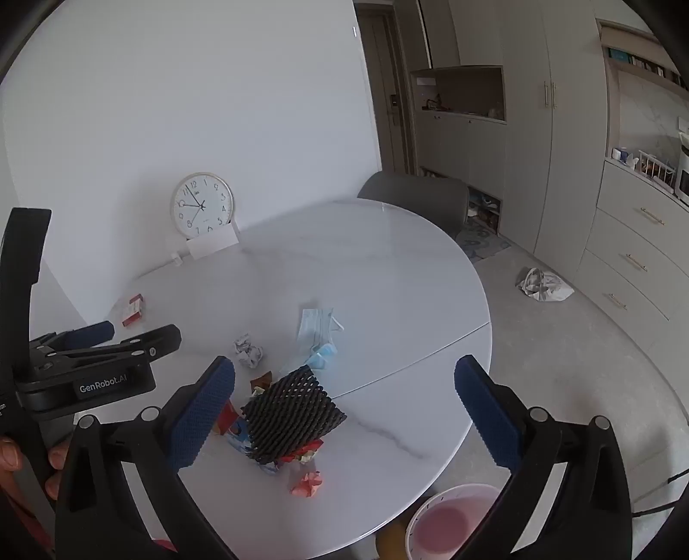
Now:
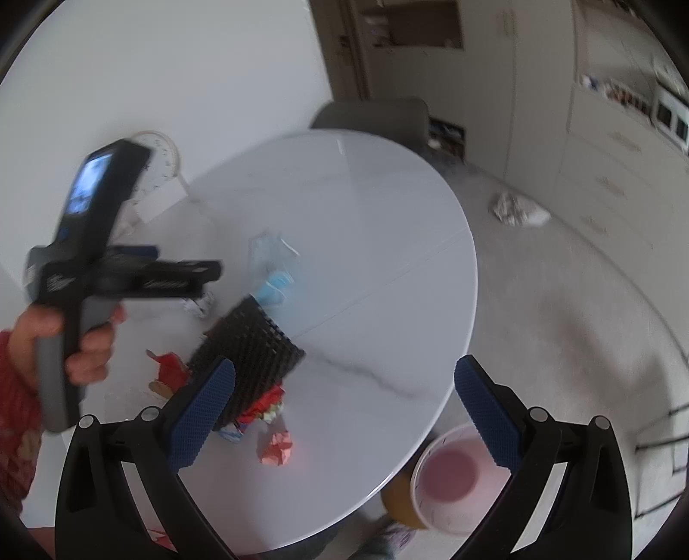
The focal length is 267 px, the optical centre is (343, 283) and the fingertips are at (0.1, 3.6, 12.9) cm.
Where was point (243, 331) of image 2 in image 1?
[297, 392]
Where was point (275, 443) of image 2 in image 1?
[306, 480]
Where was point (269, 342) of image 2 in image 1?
[315, 401]
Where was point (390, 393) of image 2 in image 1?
[404, 452]
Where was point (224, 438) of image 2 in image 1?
[263, 471]
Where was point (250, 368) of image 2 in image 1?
[296, 419]
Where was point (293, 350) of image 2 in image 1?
[335, 412]
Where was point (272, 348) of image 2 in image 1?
[317, 406]
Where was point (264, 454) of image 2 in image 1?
[295, 487]
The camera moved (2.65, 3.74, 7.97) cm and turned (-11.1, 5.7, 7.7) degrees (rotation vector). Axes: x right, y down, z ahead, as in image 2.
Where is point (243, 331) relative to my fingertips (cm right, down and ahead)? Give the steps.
Same point in image 1: (297, 392)
Lens distortion: too large to triangulate
Depth by eye ≈ 25.6 cm
Right of the camera ≈ -10.2 cm
Down from the camera ≈ 4.9 cm
From the fingertips = (right, down, depth) - fingertips = (-10.2, 4.9, 25.6) - (0.1, 3.6, 12.9) = (-10.3, 1.3, 12.7) cm
Between the fingers? no
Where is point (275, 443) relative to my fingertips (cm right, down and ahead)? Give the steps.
Same point in image 1: (306, 480)
Lens distortion: too large to triangulate
Depth by eye ≈ 24.8 cm
Right of the camera ≈ -7.5 cm
Down from the camera ≈ 17.7 cm
From the fingertips = (right, down, depth) - fingertips = (-7.5, 17.7, 24.8) - (0.1, 3.6, 12.9) = (-7.6, 14.1, 11.9) cm
Between the fingers? no
